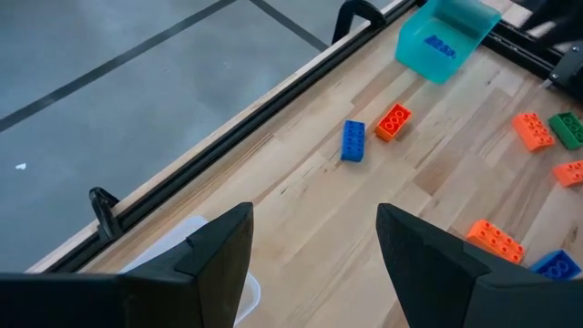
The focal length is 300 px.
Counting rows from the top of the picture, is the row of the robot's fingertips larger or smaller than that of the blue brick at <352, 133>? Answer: The row number is larger for the robot's fingertips.
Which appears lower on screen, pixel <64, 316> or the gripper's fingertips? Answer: Pixel <64, 316> is lower in the camera image.
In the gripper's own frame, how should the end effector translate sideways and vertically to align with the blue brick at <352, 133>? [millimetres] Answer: Aligning the claw with the blue brick at <352, 133> in the gripper frame takes 82 mm right and 54 mm down.
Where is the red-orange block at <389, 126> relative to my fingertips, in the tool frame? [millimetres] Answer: The TCP reaches the red-orange block at <389, 126> after a tool-frame translation of 143 mm right, 46 mm down and 374 mm forward.
